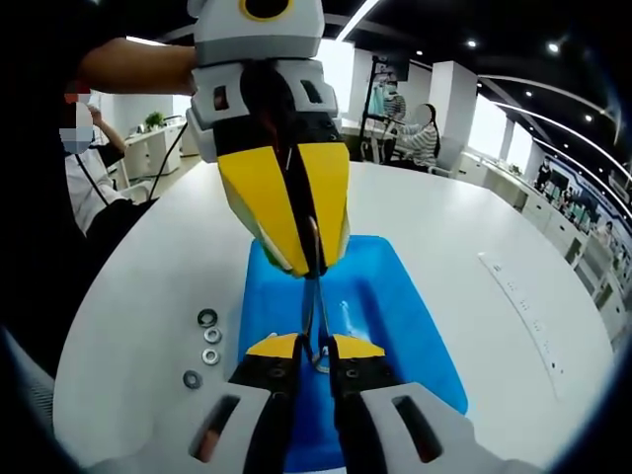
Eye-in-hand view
* **nearer of pixel x=165, y=126 and pixel x=151, y=241:** pixel x=151, y=241
* **pixel x=200, y=295 depth:** 176 millimetres
* **camera proximity pixel x=470, y=190 vs pixel x=408, y=299:** pixel x=408, y=299
